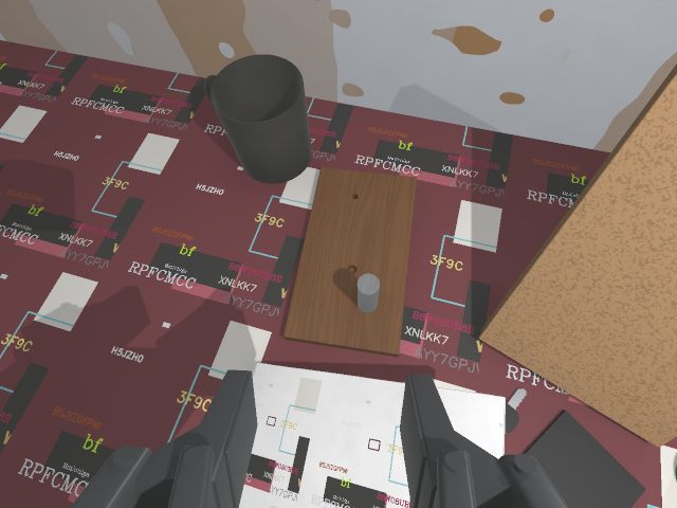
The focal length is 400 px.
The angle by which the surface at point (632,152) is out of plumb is 33 deg.
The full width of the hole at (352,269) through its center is 9 mm.
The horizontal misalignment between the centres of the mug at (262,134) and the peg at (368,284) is 197 mm.
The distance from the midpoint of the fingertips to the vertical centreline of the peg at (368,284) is 96 mm.
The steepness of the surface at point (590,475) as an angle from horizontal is 0 deg.
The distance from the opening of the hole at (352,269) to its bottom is 5 mm.
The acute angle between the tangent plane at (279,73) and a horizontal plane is 89 deg.
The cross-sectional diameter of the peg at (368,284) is 17 mm.
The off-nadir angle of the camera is 25 deg.
